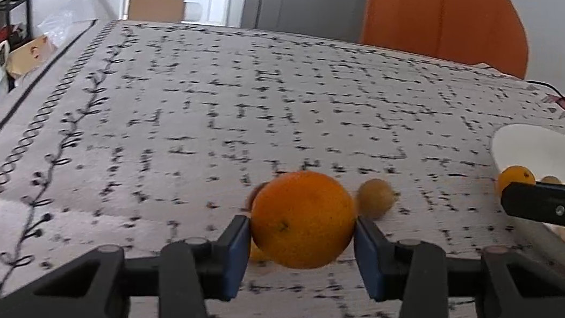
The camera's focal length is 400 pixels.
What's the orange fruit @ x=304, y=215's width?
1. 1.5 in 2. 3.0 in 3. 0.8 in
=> 1. 1.5 in
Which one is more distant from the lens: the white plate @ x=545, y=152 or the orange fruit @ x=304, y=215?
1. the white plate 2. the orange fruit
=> 1. the white plate
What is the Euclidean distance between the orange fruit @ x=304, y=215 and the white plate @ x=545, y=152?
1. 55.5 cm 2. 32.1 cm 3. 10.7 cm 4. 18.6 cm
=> 2. 32.1 cm
